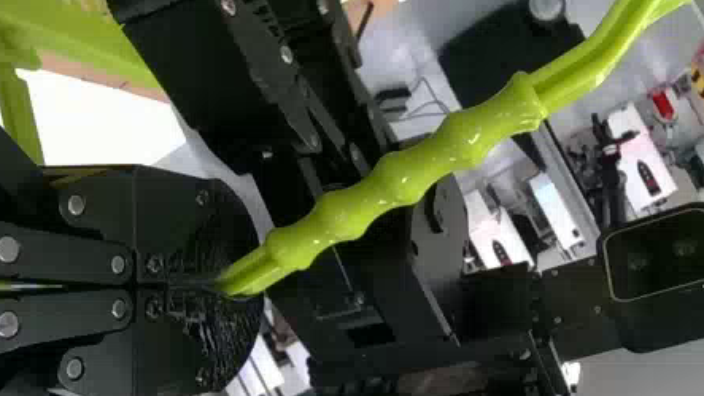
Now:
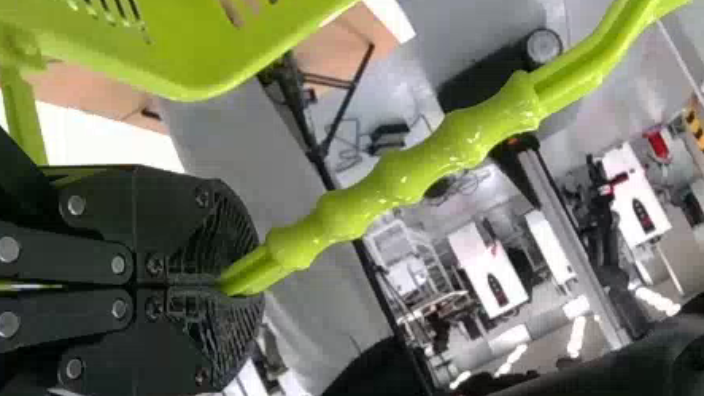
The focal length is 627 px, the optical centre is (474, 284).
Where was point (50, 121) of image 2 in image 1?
[47, 90]
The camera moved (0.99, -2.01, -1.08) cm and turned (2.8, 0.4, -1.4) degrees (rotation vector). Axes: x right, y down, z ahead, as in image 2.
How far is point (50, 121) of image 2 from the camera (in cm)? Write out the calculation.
In image 1: (47, 90)
Lens distortion: small
With the camera's turn undone = (47, 90) rotated by (-2.8, -0.4, 1.4) degrees = (51, 112)
Disparity in y = 112 − 121 = -9 px, too small to triangulate
Depth ≈ 156.2 cm
